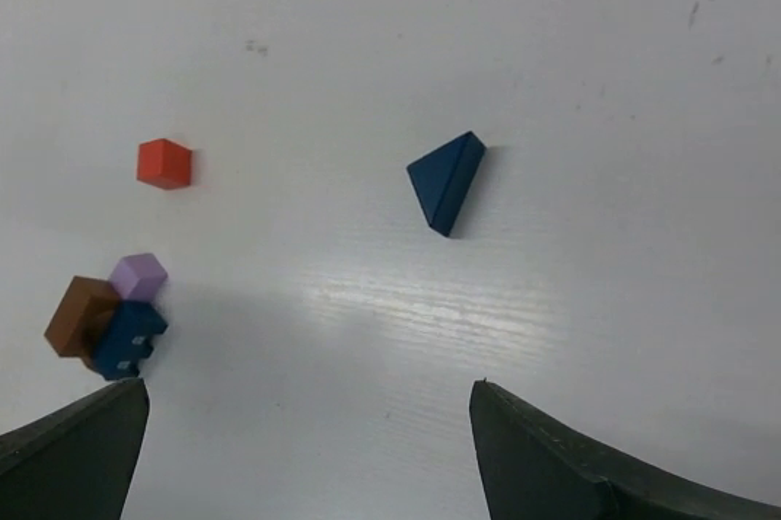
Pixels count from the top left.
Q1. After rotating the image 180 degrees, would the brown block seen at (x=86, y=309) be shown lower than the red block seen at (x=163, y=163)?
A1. No.

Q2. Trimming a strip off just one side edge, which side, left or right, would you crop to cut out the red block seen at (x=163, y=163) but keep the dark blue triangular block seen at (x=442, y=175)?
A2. Left.

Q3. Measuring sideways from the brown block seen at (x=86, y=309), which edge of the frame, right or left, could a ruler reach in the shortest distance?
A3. Left.

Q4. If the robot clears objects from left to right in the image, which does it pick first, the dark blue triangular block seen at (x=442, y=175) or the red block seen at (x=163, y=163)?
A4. The red block.

